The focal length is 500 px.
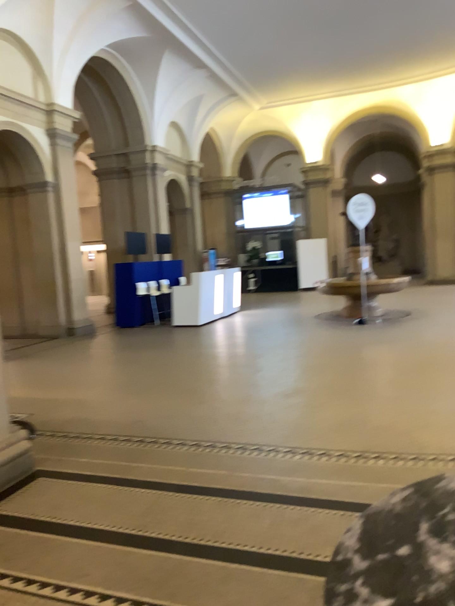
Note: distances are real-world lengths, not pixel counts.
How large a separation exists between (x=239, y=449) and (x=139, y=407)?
1.44 metres

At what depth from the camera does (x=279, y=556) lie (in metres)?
2.36

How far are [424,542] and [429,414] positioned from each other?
3.91 metres

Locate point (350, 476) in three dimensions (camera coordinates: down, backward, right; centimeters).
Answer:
(113, -314, 78)

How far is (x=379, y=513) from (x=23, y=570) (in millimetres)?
2348

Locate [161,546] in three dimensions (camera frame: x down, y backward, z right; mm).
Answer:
(1256, -2504, -327)

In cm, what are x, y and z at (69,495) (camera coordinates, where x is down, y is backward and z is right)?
(125, -316, -100)

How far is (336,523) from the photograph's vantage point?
103 inches

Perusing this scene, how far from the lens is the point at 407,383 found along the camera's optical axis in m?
4.95

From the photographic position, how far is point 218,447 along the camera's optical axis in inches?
149

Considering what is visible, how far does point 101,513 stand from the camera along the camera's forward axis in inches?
113

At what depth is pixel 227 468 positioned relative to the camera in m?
3.41

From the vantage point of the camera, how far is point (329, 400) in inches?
186

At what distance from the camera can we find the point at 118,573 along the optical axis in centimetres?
233

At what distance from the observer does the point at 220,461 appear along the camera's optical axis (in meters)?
3.53
